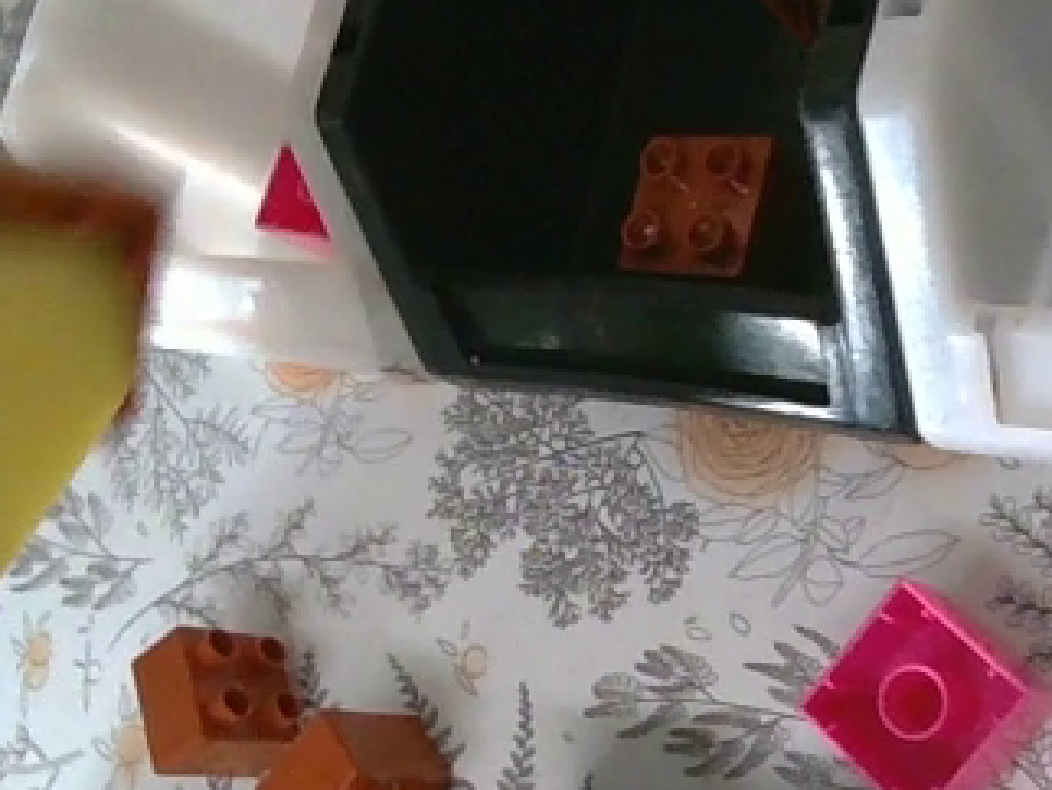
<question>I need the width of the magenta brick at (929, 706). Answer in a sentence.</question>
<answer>The physical width of the magenta brick at (929, 706) comes out to 3.5 centimeters.</answer>
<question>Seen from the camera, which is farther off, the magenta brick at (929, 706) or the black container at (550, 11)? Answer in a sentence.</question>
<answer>Between the magenta brick at (929, 706) and the black container at (550, 11), the more distant from the lens is the black container.</answer>
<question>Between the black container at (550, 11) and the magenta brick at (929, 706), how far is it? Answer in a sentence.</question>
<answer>distance from the magenta brick at (929, 706) to the black container at (550, 11) is roughly 17.8 centimeters</answer>
